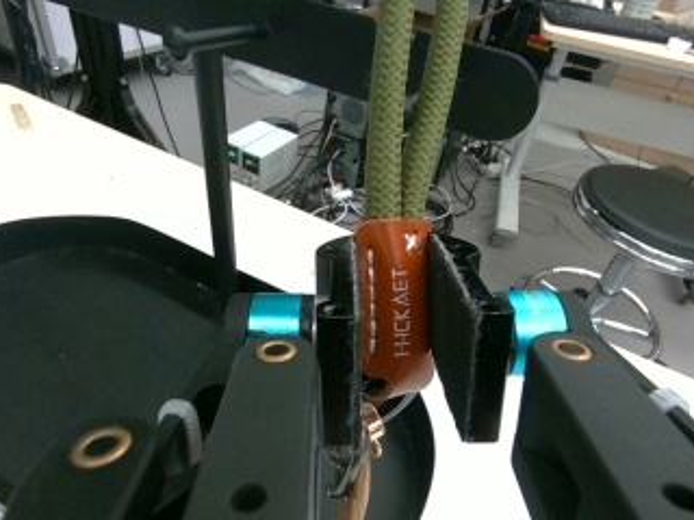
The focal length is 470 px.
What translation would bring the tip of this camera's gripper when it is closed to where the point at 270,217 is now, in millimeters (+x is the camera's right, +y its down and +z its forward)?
(-73, -42, 285)

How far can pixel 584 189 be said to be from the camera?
92.9 cm

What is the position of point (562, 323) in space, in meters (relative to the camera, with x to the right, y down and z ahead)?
(0.036, 0.011, 0.078)

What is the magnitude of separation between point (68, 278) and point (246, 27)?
225 millimetres

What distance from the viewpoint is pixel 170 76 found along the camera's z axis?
213.0 centimetres

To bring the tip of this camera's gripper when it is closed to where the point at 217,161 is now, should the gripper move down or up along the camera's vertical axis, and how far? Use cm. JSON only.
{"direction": "up", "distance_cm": 5.1}

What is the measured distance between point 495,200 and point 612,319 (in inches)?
23.46

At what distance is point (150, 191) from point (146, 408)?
0.719ft

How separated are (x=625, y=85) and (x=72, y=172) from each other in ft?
5.301

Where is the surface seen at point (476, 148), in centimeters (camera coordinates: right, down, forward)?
(52.6, -45.6, 192.5)

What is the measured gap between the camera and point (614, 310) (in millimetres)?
1306

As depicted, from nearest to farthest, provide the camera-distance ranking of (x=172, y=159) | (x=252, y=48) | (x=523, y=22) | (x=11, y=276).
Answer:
(x=252, y=48), (x=11, y=276), (x=172, y=159), (x=523, y=22)

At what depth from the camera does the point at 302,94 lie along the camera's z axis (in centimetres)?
215.2

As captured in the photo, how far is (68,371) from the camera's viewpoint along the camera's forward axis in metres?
0.249

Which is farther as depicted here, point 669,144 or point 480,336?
point 669,144

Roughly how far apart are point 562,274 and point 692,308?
0.409m

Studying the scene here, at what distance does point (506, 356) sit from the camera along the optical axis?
2.87 inches

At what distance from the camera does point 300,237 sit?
382mm

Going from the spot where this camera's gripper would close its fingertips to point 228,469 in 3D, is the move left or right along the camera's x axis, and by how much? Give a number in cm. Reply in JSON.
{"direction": "left", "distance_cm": 2.0}

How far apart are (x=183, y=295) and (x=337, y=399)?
0.242 m

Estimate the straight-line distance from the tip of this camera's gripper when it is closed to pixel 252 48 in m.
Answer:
0.098

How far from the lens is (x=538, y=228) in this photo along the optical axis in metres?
1.600

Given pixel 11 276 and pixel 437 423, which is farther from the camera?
pixel 11 276

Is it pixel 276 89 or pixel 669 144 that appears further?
pixel 276 89

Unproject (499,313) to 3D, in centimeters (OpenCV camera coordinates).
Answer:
(2.3, 0.8, 7.1)

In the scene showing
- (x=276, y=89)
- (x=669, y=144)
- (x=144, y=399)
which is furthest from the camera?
(x=276, y=89)

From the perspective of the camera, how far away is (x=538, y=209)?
1.697 meters
